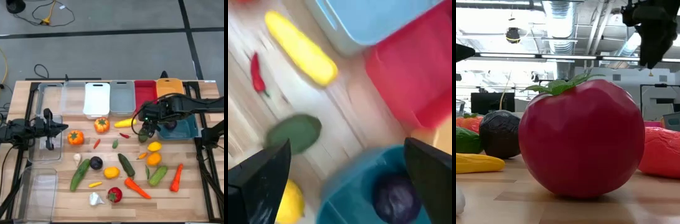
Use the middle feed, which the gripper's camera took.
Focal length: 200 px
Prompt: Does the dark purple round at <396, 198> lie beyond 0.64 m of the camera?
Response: nope

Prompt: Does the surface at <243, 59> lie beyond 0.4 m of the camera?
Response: nope

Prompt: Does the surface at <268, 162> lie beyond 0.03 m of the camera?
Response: yep

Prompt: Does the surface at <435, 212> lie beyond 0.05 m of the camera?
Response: yep

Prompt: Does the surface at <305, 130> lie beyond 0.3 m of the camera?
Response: nope

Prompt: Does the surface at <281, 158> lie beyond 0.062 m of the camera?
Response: yep

